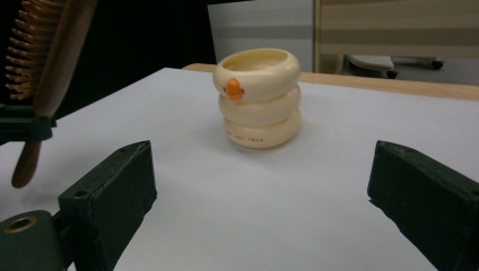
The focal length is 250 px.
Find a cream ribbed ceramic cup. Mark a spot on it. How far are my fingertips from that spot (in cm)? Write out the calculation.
Where the fingertips would meet: at (258, 149), depth ~ 11.2 cm
Cream ribbed ceramic cup: at (259, 98), depth ~ 26.1 cm
Ahead = object depth - fingertip depth = 26.1 - 11.2 = 14.9 cm
Right of the fingertips ~ 1.3 cm
Down from the fingertips ~ -4.5 cm
Straight-line distance = sqrt(ahead**2 + right**2 + down**2) = sqrt(14.9**2 + 1.3**2 + (-4.5)**2) = 15.6 cm
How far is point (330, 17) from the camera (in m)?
1.308
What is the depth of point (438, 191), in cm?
6.7
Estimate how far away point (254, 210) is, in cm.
23.1
